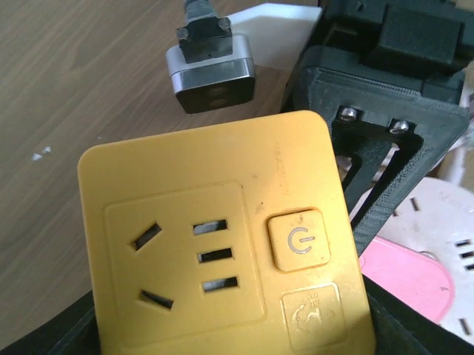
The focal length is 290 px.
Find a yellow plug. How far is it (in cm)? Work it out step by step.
Position in the image: (221, 247)
Edges: (90, 270), (350, 230)
Size in pixels = √((350 - 90)² + (270 - 230)²) = 263 px
True size ≈ 5.9 cm
Depth = focal length · true size / size in pixels = 290 · 5.9 / 263 = 6.5 cm
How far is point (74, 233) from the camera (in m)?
0.212
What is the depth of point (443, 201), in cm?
16.2
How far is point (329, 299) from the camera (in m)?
0.065
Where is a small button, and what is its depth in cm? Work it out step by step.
Position in the image: (298, 238)
Edges: (293, 213), (304, 268)
Size in pixels = √((304 - 293)² + (268 - 213)²) = 56 px
True size ≈ 1.2 cm
Depth = focal length · true size / size in pixels = 290 · 1.2 / 56 = 6.2 cm
